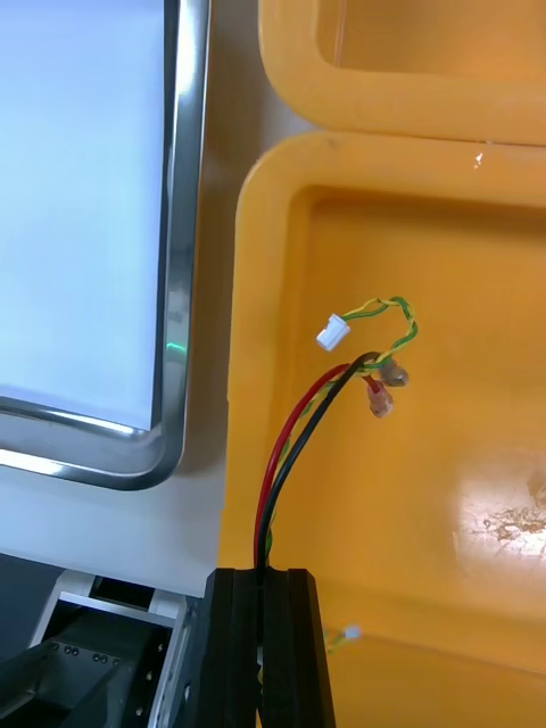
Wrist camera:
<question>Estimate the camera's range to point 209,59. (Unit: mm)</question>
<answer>Somewhere near 158 millimetres.</answer>
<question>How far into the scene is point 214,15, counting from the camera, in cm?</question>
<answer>The depth is 17.9 centimetres.</answer>
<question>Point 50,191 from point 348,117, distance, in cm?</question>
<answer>Around 15.3 centimetres, point to point.</answer>
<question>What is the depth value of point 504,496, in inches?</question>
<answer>9.3 inches, roughly.</answer>
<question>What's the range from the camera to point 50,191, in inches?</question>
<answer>About 8.4 inches from the camera.</answer>
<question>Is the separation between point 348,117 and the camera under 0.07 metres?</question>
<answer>No.</answer>
